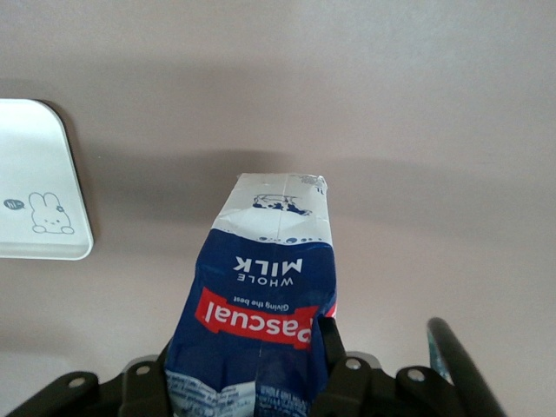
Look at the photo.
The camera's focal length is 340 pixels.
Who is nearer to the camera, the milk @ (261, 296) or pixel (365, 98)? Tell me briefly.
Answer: It looks like the milk @ (261, 296) is nearer.
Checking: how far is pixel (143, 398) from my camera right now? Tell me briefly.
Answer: Roughly 3.6 inches from the viewpoint.
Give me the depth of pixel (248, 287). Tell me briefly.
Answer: 5.7 inches, roughly.
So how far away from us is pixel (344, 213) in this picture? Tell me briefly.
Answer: Roughly 17.1 inches.
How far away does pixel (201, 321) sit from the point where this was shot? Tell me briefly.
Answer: Pixel (201, 321) sits about 5.1 inches away.
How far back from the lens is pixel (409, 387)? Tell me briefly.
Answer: Somewhere near 3.9 inches.
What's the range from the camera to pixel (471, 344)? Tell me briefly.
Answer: Its depth is about 20.6 inches.
